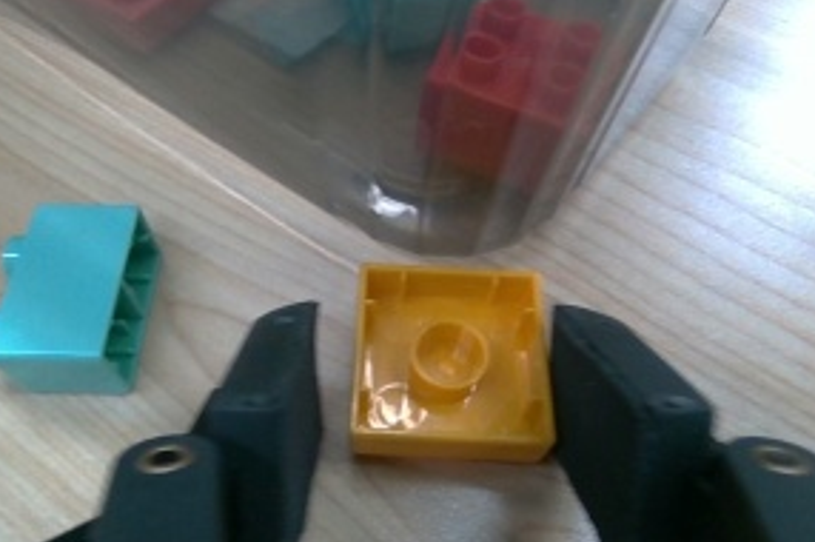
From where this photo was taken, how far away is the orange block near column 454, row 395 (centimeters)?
9 centimeters

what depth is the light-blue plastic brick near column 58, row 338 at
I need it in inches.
4 inches

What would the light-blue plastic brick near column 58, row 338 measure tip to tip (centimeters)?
3 centimeters

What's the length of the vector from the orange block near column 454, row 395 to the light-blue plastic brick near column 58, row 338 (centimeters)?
6 centimeters

